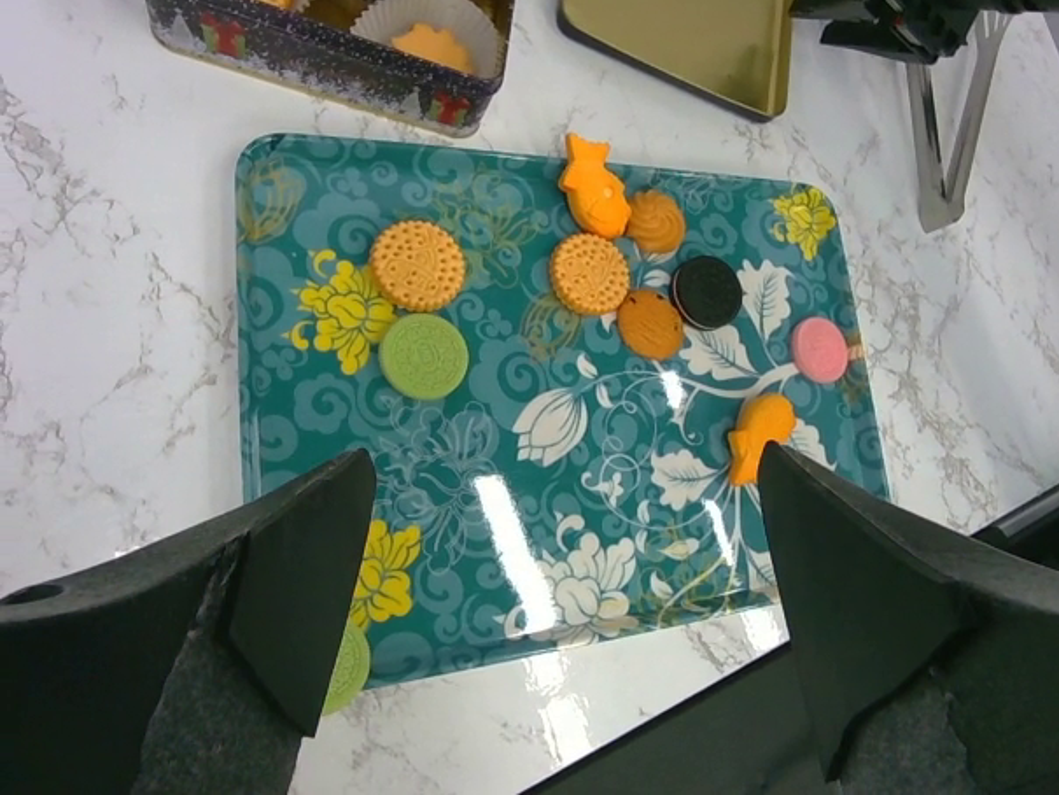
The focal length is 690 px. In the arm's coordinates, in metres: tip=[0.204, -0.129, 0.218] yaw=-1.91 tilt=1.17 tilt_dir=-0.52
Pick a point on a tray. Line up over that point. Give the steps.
Tray: at (525, 534)
Going straight down, the gripper lands at: (409, 516)
Offset right in the image ≈ 0.060 m
Offset up in the image ≈ -0.008 m
Image right, in the arm's axes = (cos(yaw), sin(yaw)) = (cos(-1.91), sin(-1.91)) = (-0.333, -0.943)
Image up, in the arm's axes = (-sin(yaw), cos(yaw)) = (0.943, -0.333)
Move = offset right × image right + offset up × image up = 0.060 × (-0.333, -0.943) + (-0.008) × (0.943, -0.333) = (-0.028, -0.054) m
Goal = tip + move = (0.204, -0.129) + (-0.028, -0.054) = (0.176, -0.183) m
Length of the move = √((-0.028)² + (-0.054)²) = 0.061 m
Lined up already (within 0.02 m)? 0.061 ≥ 0.02, so no
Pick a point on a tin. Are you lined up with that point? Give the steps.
Tin: at (300, 44)
Going straight down, the gripper lands at: (409, 516)
Offset right in the image ≈ -0.070 m
Offset up in the image ≈ 0.217 m
Image right, in the arm's axes = (cos(yaw), sin(yaw)) = (cos(-1.91), sin(-1.91)) = (-0.333, -0.943)
Image up, in the arm's axes = (-sin(yaw), cos(yaw)) = (0.943, -0.333)
Move = offset right × image right + offset up × image up = -0.070 × (-0.333, -0.943) + 0.217 × (0.943, -0.333) = (0.228, -0.006) m
Goal = tip + move = (0.204, -0.129) + (0.228, -0.006) = (0.432, -0.135) m
Length of the move = √(0.228² + (-0.006)²) = 0.228 m
Lined up (within 0.02 m)? 0.228 ≥ 0.02, so no
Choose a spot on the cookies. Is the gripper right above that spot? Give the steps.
Cookies: at (590, 274)
Going straight down, the gripper lands at: (409, 516)
Offset right in the image ≈ 0.093 m
Offset up in the image ≈ 0.134 m
Image right, in the arm's axes = (cos(yaw), sin(yaw)) = (cos(-1.91), sin(-1.91)) = (-0.333, -0.943)
Image up, in the arm's axes = (-sin(yaw), cos(yaw)) = (0.943, -0.333)
Move = offset right × image right + offset up × image up = 0.093 × (-0.333, -0.943) + 0.134 × (0.943, -0.333) = (0.095, -0.132) m
Goal = tip + move = (0.204, -0.129) + (0.095, -0.132) = (0.299, -0.261) m
Length of the move = √(0.095² + (-0.132)²) = 0.163 m
Lined up (within 0.02 m)? 0.163 ≥ 0.02, so no
